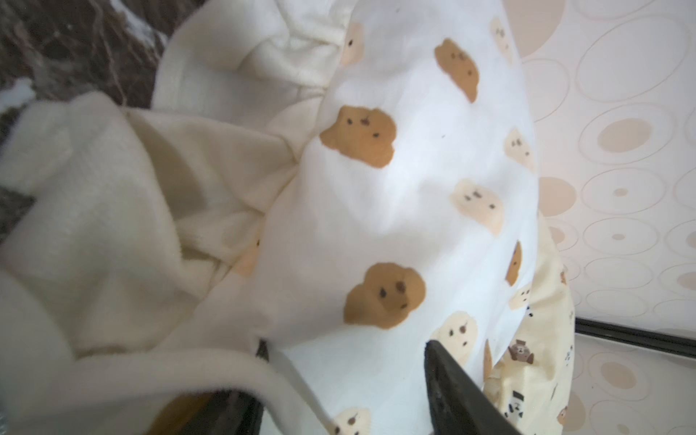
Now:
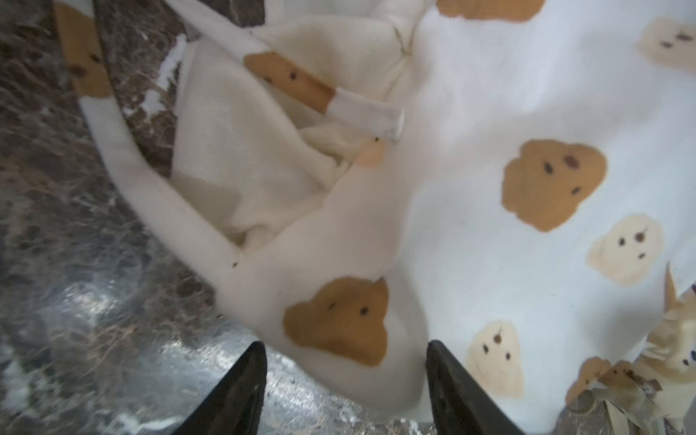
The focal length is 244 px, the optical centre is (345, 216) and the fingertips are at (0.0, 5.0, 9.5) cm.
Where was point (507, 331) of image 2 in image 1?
[362, 415]
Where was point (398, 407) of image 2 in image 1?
out of view
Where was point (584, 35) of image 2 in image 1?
[421, 181]
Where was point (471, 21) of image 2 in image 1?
[343, 156]
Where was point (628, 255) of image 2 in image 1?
[456, 343]
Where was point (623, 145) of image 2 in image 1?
[440, 271]
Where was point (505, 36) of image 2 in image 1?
[366, 175]
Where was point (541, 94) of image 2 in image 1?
[391, 221]
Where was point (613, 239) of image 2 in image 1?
[446, 331]
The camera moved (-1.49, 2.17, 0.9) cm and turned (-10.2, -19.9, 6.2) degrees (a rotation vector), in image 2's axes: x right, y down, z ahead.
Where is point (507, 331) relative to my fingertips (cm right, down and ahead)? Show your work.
Match in image 1: (362, 415)
Lens distortion: small
With the camera's turn undone = (362, 415) rotated by (10.2, 19.9, -6.2) degrees = (465, 359)
Parallax in x = 465 - 507 = -42 px
Pixels from centre = 465 - 345 = 120 px
Depth = (focal length * move right - pixels from centre * move ahead) / parallax = (244 * (-1.49) - 120 * 0.9) / (-42) = (-363.56 - 108) / (-42) = -471.56 / (-42) = 11.2 cm
Right of the camera ≈ 7.5 cm
Down from the camera ≈ 5.0 cm
Offset = (right, down, depth) - fingertips = (7.5, 5.0, 11.2) - (0.0, 5.0, 9.5) = (7.5, 0.0, 1.7) cm
Between the fingers? no
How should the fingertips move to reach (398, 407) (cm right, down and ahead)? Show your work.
Match in image 1: out of view, so can't triangulate
Depth ≈ 9.2 cm
Right of the camera ≈ 2.0 cm
Down from the camera ≈ 6.7 cm
Offset = (right, down, depth) - fingertips = (2.0, 6.7, 9.2) - (0.0, 5.0, 9.5) = (2.0, 1.7, -0.3) cm
Between the fingers? maybe
